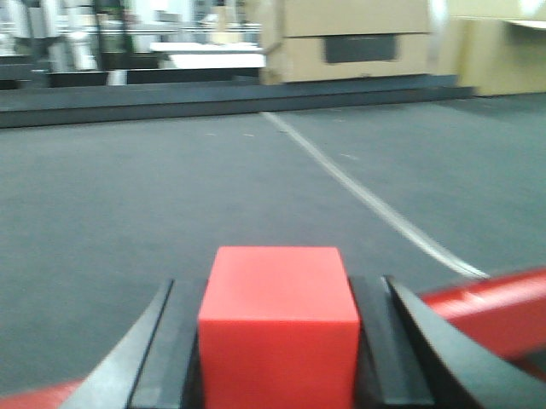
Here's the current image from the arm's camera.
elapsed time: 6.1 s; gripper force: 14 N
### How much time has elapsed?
6.1 s

### closest to cam between the point at <438, 390> and the point at <174, 171>?
point at <438, 390>

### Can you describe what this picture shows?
A gripper's fingers are around a red block above a dark grey surface, with cardboard boxes and a blurry workspace in the background.

### From the camera, how far is the point at <293, 58>, in metres? No need to be exact. Leave out the unit.
1.22

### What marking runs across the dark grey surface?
A pale line

### closer one? the small bright red cube located at <278, 333> / the point at <492, 221>
small bright red cube located at <278, 333>

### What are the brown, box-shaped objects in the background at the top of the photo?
Cardboard boxes

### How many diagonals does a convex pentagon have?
Five

